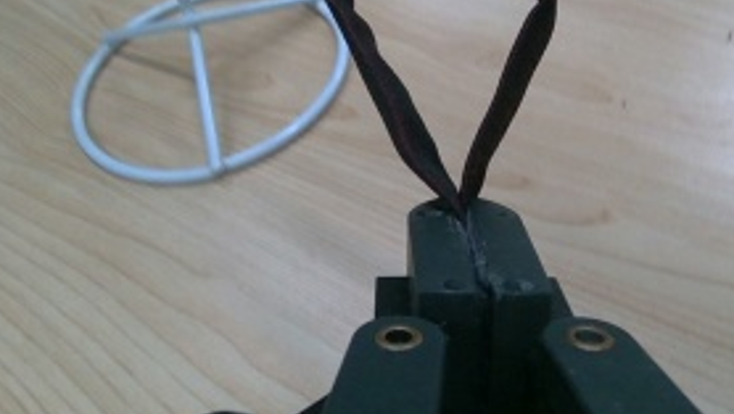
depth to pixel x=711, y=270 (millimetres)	188
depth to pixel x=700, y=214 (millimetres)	201
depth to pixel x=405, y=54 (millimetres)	275
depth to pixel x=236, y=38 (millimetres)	299
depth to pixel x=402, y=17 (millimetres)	291
